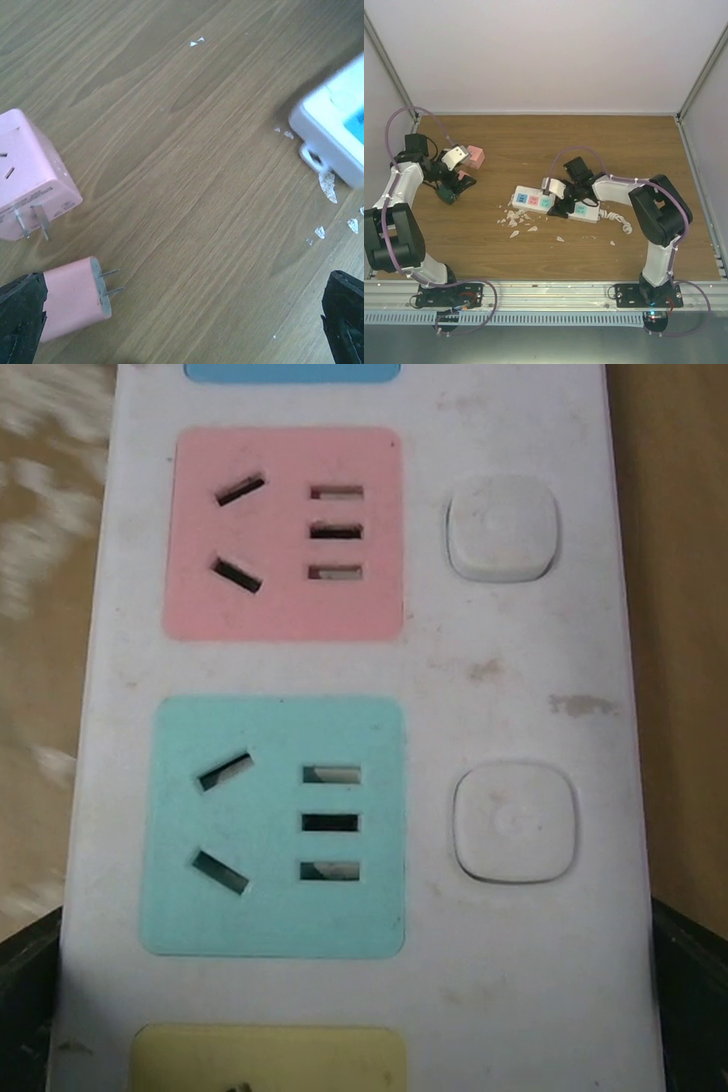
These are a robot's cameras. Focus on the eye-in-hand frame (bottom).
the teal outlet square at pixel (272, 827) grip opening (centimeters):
3
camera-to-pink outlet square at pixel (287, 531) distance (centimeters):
8
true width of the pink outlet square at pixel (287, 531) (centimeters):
3
